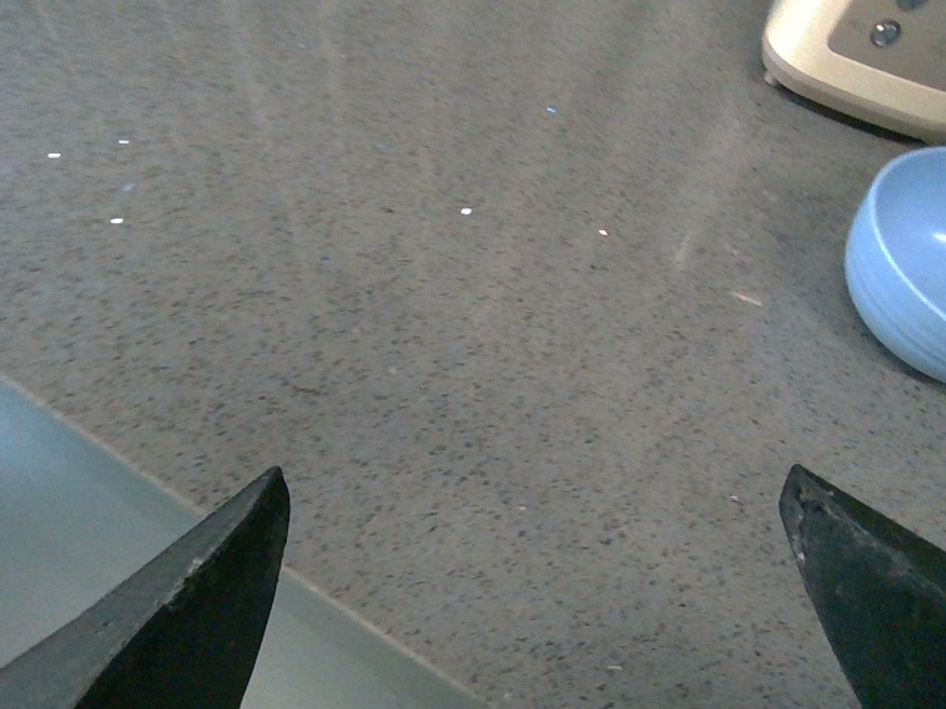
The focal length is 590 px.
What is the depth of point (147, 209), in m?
0.304
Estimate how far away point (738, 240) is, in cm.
33.2
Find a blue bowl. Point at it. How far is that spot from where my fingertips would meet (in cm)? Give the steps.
Where the fingertips would meet: pixel (524, 487), depth ≈ 10.2 cm
Blue bowl: pixel (878, 257), depth ≈ 25.9 cm
Ahead = object depth − fingertip depth = 25.9 − 10.2 = 15.7 cm
Right of the fingertips ≈ 17.1 cm
Down from the fingertips ≈ -6.8 cm
Distance = √(ahead² + right² + down²) = √(15.7² + 17.1² + (-6.8)²) = 24.2 cm
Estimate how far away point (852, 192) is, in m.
0.363
